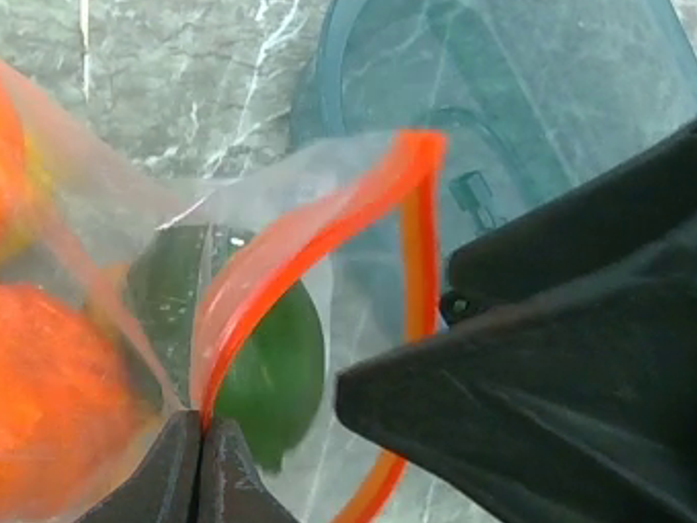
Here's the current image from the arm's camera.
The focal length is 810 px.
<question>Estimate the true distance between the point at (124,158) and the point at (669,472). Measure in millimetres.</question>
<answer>274 millimeters</answer>
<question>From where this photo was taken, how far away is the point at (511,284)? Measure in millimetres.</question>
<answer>241 millimeters</answer>
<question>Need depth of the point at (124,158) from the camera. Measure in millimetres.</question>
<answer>356 millimeters</answer>
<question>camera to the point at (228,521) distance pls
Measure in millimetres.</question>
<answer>90 millimeters</answer>
